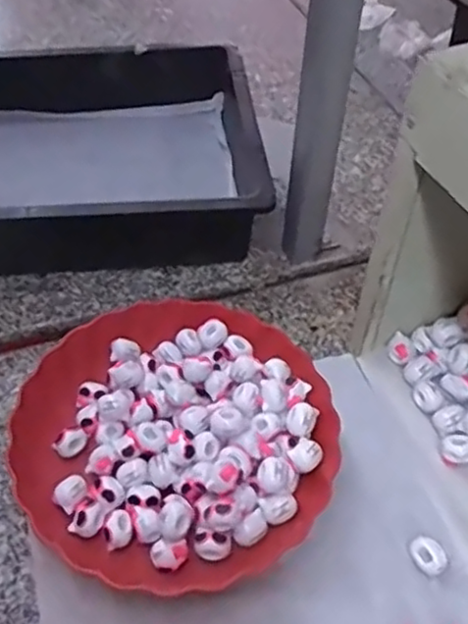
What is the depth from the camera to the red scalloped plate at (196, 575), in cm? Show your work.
Edge pixels: (8, 448), (340, 448)
Physical size parallel to the image plane ≈ 26.2 cm
Size in pixels = 340 − 8 = 332 px
Focal length ≈ 660 px
Distance from the camera = focal length × physical size / size in pixels = 660 × 26.2 / 332 = 52.1 cm
